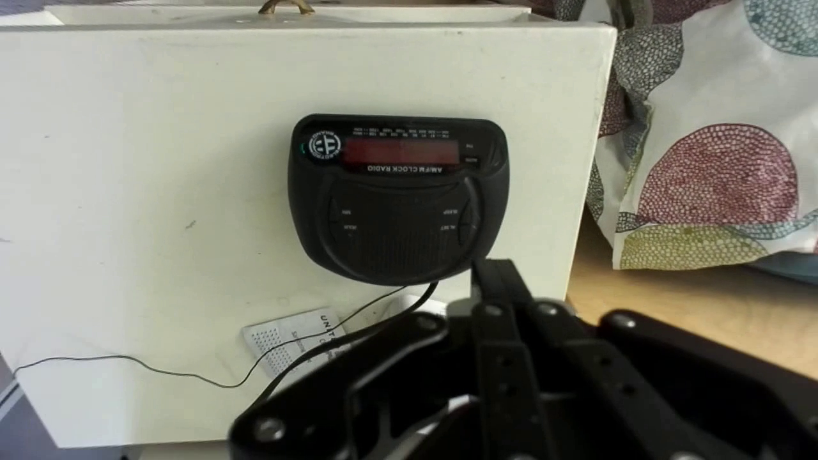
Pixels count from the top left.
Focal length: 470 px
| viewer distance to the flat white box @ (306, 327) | 37 centimeters |
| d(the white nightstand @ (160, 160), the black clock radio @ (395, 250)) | 16 centimeters |
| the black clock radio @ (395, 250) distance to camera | 29 centimeters |
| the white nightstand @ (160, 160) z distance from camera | 30 centimeters |
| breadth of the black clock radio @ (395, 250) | 13 centimeters |
